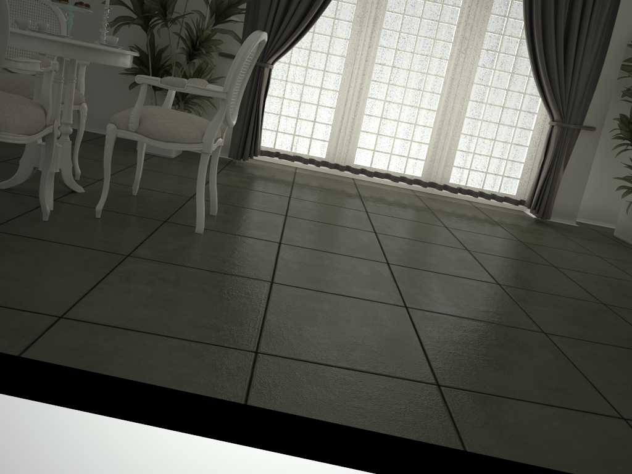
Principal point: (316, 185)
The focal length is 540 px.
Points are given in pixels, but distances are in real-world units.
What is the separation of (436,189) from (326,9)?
2.09 m

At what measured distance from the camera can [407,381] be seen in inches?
67.7

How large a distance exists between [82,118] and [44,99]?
101 cm

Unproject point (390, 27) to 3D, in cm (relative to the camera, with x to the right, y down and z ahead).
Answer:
(68, -144, 497)

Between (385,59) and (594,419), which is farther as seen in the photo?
(385,59)

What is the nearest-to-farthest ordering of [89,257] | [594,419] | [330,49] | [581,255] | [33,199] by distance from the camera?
[594,419]
[89,257]
[33,199]
[581,255]
[330,49]

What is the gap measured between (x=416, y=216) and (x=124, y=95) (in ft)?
9.70

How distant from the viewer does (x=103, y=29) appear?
291 centimetres

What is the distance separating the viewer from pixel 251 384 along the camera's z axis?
1.53 meters

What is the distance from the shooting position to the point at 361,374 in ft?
5.58

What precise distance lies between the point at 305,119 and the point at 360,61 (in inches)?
29.5

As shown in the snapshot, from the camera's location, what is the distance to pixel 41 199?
2.47m

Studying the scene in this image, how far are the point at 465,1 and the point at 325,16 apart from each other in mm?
1292

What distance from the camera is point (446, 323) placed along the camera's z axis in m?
2.25

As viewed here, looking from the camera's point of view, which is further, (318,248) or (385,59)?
(385,59)

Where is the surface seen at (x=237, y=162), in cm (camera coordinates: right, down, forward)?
(-74, -22, 516)

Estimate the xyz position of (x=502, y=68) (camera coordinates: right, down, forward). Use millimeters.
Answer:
(1731, -1087, 5051)

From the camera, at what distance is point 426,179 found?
17.1ft

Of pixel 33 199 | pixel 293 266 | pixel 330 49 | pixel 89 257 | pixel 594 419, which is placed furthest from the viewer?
pixel 330 49

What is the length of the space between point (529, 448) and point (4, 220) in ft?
7.35

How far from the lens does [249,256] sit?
2586mm

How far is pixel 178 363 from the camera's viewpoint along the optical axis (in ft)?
5.12

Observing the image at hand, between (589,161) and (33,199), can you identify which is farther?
(589,161)
